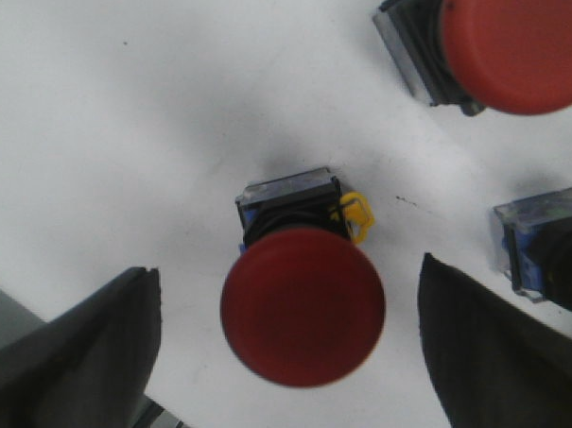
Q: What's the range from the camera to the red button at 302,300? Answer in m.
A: Approximately 0.107 m.
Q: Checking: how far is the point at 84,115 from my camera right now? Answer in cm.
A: Approximately 17.0 cm.
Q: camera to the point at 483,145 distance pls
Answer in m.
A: Approximately 0.174 m.
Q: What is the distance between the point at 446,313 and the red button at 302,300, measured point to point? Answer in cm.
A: Approximately 3.3 cm.
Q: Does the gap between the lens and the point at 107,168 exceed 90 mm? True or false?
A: True.
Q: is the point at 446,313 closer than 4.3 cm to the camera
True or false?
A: False.
